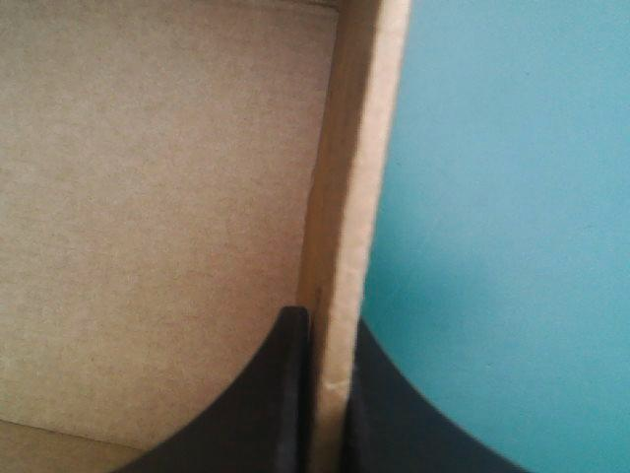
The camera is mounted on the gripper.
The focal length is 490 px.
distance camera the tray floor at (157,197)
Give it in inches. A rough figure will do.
7 in
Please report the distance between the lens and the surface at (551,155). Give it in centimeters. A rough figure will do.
17 cm
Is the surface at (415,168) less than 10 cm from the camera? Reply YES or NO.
NO
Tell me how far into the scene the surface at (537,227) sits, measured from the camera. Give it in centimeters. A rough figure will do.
17 cm
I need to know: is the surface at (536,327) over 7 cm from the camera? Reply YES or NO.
YES
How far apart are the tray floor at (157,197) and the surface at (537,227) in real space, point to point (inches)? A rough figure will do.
5 in
